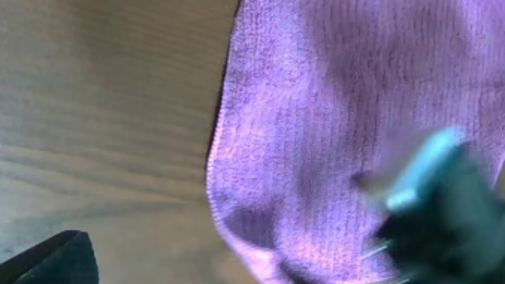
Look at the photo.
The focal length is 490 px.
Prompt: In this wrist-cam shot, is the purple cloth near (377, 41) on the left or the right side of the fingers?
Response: Right.

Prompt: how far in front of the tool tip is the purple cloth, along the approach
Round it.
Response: About 0.27 m.

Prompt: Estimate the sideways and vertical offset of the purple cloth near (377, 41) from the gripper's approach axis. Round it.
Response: 0.05 m right, then 0.06 m down.

